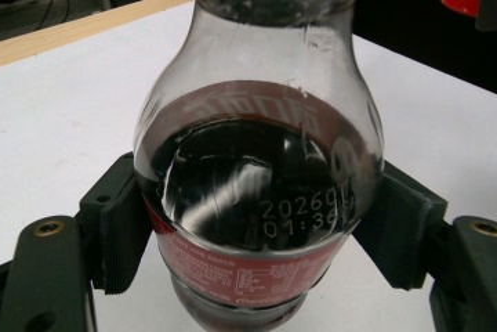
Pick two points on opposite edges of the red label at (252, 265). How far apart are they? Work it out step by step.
Actual size ≈ 4.6 cm
Endpoints: (162, 252), (320, 275)
Apparent size = sqrt((320 - 162)^2 + (275 - 252)^2) = 160 px
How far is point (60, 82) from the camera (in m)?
0.336
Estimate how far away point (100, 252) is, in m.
0.076
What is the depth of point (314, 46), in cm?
5.9
